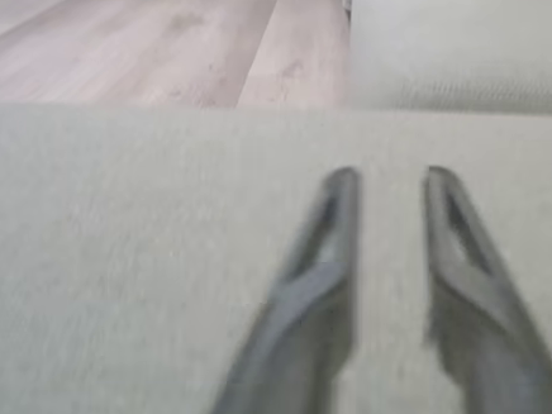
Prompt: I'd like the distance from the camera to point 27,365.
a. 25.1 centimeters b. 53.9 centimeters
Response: a

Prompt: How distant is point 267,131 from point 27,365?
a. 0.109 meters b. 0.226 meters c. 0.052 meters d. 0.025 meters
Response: b

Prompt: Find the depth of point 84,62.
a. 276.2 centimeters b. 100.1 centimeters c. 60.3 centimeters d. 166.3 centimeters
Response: d

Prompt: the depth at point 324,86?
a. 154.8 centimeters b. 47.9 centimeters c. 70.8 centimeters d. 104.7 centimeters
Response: a

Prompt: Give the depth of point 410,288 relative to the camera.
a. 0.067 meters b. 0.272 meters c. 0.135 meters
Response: b

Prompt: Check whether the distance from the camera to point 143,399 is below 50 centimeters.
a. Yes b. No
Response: a

